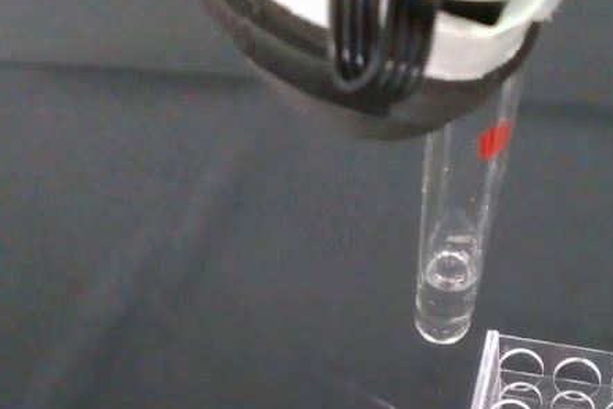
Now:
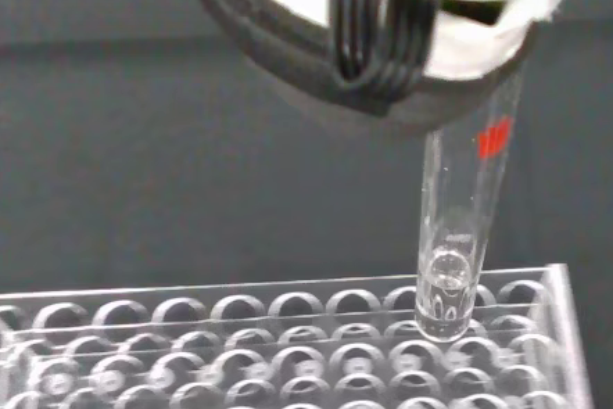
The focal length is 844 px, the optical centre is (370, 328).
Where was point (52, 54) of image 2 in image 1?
[540, 111]
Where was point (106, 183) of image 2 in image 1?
[579, 241]
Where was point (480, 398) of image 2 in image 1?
out of view
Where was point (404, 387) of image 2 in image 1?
out of view
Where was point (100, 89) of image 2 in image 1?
[583, 150]
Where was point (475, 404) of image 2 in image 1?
out of view
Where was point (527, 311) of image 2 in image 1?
out of view
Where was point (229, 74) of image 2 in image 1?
out of view
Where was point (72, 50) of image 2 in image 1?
[560, 110]
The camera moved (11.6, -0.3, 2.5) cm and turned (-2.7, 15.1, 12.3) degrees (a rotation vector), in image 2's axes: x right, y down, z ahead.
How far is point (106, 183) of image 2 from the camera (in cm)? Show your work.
In image 1: (579, 241)
Lens distortion: small
Corrected for the turn = (579, 241) rotated by (2.7, -15.1, -12.3) degrees = (328, 185)
Shift in x = 328 - 106 = 222 px
Pixels from centre = 328 - 370 = -42 px
Depth = (focal length × move right - pixels from centre × move ahead) / shift = (844 × 11.6 - (-42) × 2.5) / 222 = (9790.4 - (-105)) / 222 = 9895.4 / 222 = 44.6 cm
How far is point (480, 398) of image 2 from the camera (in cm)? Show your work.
In image 1: out of view, so can't triangulate
Estimated depth ≈ 40.1 cm
